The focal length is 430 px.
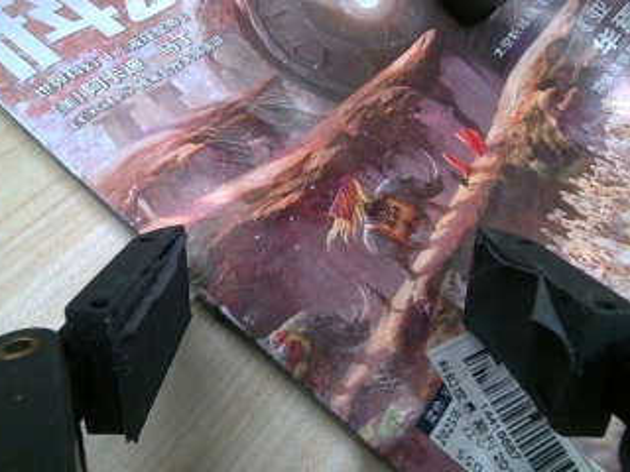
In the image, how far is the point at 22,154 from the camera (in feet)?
0.40

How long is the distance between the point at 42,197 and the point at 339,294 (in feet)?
0.28

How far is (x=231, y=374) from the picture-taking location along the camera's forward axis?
9.8 centimetres

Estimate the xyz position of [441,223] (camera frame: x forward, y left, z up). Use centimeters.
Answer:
(11.9, -3.5, 0.3)

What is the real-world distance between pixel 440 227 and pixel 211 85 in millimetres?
83

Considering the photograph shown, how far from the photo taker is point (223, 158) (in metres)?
0.12

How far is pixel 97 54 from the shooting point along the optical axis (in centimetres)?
13.6

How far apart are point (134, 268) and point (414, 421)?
6.6cm

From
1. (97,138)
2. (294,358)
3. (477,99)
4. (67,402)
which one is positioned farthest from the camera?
(477,99)

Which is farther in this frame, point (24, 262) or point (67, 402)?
point (24, 262)

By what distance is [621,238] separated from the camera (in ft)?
0.41

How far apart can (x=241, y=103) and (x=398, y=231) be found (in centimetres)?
6.3

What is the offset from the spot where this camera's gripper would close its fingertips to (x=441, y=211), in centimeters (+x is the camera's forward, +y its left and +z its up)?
(0.7, -3.2, 1.4)

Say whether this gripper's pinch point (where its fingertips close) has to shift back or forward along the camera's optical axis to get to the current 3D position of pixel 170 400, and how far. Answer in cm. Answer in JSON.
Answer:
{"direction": "back", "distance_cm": 2.0}

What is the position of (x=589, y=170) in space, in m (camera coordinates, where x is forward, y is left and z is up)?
(0.136, -0.085, 0.020)

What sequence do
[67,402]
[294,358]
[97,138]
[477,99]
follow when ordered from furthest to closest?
1. [477,99]
2. [97,138]
3. [294,358]
4. [67,402]

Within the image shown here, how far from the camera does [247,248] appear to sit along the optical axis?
108 millimetres

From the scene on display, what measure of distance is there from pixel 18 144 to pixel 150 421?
9.3 cm

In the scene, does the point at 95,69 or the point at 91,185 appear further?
the point at 95,69

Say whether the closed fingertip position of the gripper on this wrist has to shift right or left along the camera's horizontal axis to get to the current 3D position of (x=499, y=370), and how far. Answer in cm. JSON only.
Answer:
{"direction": "right", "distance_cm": 3.8}

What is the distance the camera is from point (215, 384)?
0.10 m

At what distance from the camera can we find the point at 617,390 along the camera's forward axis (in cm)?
6.4

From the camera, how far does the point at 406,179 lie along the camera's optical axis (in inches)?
4.92

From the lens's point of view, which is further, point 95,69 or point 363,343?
point 95,69

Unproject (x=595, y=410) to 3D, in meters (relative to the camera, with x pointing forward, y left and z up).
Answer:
(0.066, -0.042, -0.026)

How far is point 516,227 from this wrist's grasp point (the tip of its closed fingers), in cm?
5.4
